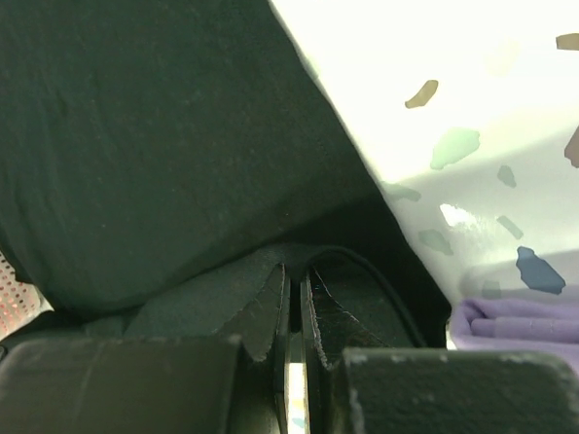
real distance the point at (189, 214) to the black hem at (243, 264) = 5.0 cm
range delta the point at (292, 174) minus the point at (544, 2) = 8.5 cm
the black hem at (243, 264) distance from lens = 25.8 cm
